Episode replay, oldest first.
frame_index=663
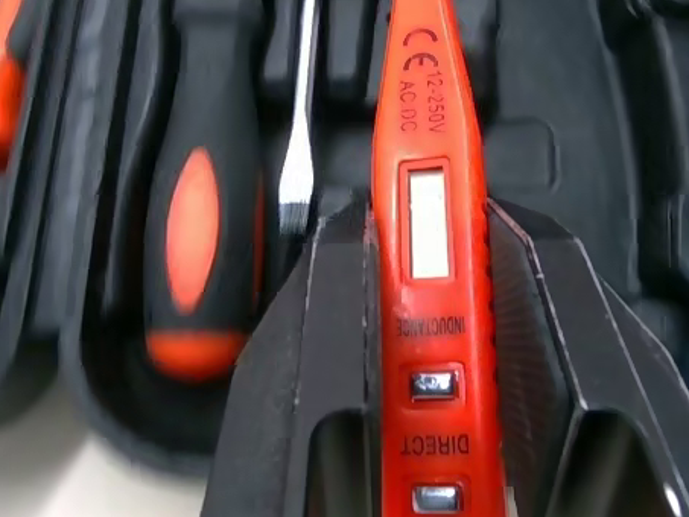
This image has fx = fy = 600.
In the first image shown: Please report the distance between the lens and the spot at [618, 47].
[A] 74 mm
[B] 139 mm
B
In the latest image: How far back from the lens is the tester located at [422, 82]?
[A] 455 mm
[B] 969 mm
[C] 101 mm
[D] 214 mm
C
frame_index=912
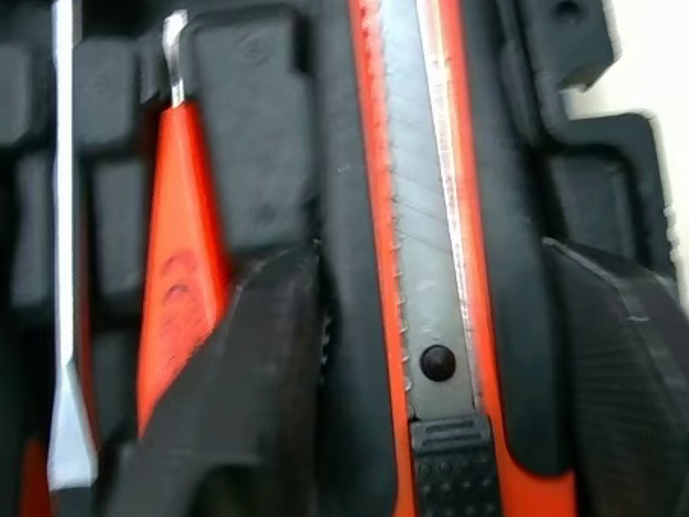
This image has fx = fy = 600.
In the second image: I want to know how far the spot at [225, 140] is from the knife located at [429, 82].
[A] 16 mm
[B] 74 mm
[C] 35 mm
C
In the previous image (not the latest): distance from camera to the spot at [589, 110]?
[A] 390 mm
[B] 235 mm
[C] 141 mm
C
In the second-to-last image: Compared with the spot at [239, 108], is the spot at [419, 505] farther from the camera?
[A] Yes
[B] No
B
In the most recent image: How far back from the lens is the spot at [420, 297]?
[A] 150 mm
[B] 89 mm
B
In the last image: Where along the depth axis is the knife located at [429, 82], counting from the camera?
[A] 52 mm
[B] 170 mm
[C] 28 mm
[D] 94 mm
D
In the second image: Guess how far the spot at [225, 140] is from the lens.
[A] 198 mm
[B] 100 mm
B
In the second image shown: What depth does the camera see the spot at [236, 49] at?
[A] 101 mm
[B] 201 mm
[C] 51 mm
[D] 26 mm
A
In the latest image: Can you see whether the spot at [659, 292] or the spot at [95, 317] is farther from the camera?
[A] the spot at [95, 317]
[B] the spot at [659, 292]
A
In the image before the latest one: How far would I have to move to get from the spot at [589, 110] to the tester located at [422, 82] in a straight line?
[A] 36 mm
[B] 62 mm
B
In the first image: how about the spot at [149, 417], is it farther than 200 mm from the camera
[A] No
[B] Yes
A
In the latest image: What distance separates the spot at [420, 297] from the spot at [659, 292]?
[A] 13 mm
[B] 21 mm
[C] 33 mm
C
